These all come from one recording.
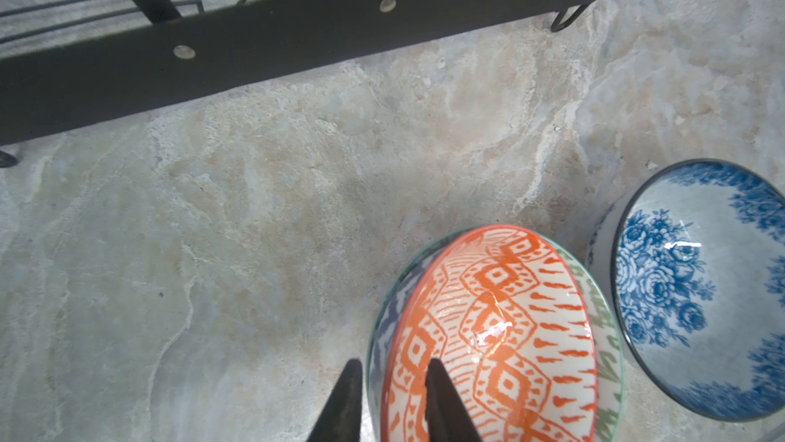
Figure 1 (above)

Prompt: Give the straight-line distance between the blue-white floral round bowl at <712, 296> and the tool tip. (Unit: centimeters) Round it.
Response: 22 centimetres

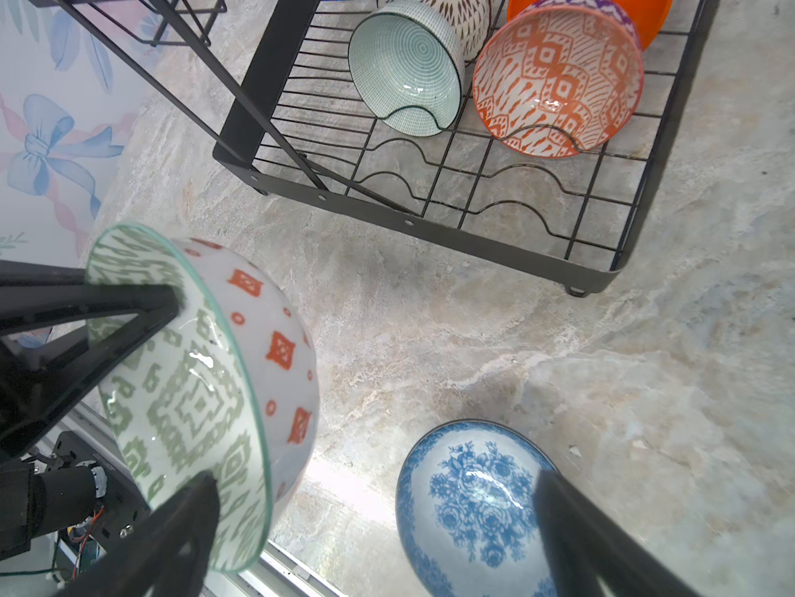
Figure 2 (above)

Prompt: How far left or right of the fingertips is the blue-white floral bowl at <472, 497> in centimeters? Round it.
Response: 8 centimetres right

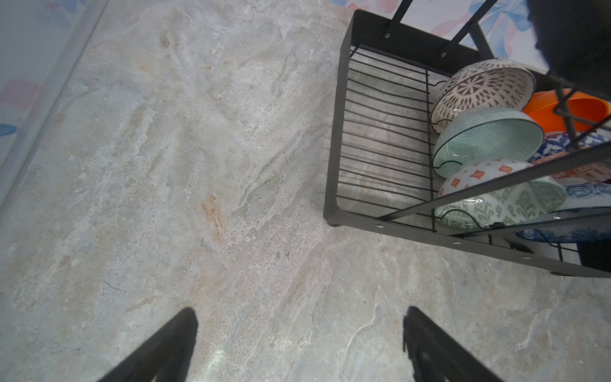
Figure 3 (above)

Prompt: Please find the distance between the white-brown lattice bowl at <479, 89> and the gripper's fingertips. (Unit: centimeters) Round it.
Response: 36 centimetres

